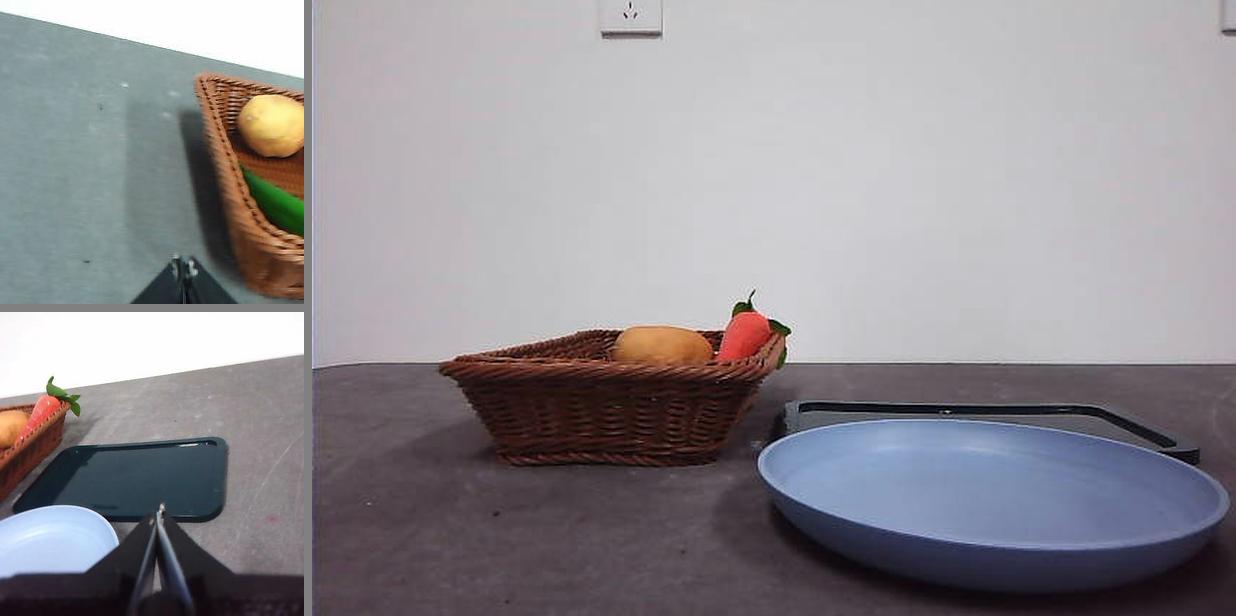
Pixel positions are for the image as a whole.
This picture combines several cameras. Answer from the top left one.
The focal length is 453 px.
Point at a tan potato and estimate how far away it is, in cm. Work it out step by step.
Location: (275, 124)
Opposite edges: (259, 154), (290, 98)
Size in the image = sqrt((290 - 259)^2 + (154 - 98)^2) = 64 px
Physical size ≈ 6.4 cm
Distance = focal length * physical size / size in the image = 453 * 6.4 / 64 = 45.3 cm
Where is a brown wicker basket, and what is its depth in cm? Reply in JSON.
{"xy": [277, 255], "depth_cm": 26.1}
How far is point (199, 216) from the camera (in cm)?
37.4
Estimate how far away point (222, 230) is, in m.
0.366
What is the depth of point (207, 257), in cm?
33.2
